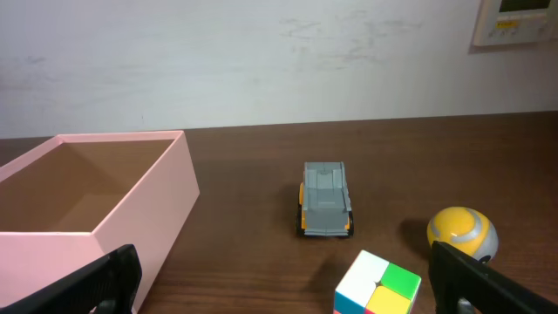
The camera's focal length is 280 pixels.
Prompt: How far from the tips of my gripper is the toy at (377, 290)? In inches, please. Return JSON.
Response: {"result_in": 6.1}

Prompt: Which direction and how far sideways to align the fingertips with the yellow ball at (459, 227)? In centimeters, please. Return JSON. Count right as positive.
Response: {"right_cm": 17.0}

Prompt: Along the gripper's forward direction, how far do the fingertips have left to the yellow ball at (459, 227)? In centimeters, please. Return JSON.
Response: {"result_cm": 14.0}

